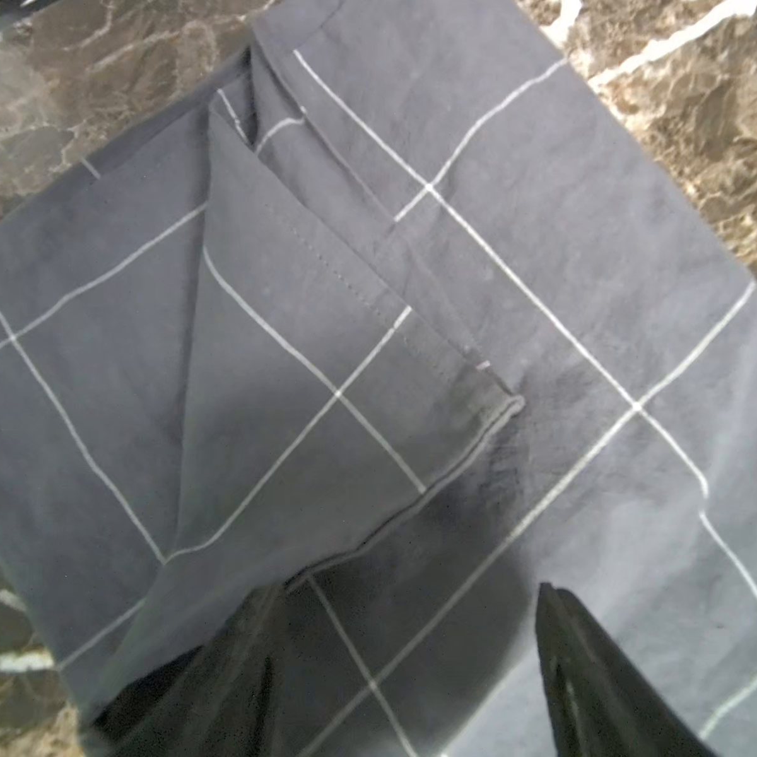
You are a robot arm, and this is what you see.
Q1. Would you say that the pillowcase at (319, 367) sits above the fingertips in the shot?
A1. yes

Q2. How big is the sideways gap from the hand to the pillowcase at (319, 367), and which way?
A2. 2.9 centimeters to the left

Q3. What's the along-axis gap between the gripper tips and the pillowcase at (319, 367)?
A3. 4.7 centimeters

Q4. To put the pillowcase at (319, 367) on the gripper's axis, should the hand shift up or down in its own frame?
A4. up

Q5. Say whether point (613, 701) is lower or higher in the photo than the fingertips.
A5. lower

